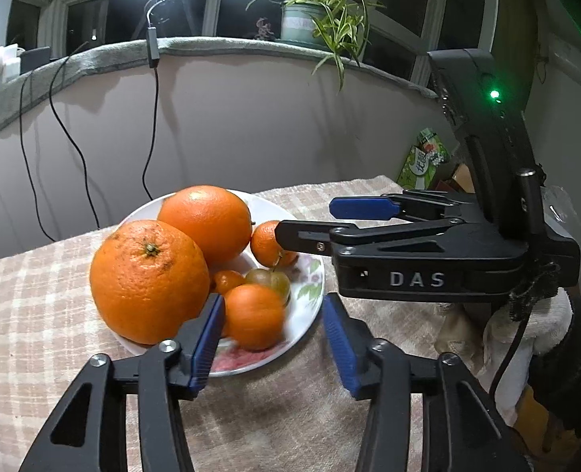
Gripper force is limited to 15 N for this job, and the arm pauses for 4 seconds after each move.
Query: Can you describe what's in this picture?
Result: A black robot arm and gripper fingers are around a plate of orange fruits and smaller round items on a checked tablecloth, with a pale wall, hanging cables and a potted plant behind.
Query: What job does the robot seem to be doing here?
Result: Handling fruit on a plate
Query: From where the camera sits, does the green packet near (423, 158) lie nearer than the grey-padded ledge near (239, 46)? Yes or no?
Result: no
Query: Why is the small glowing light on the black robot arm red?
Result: The glowing light on the arm is actually green, not red.
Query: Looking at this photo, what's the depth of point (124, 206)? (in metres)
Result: Depth: 0.382 meters.
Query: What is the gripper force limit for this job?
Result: The gripper force limit is 15 N.
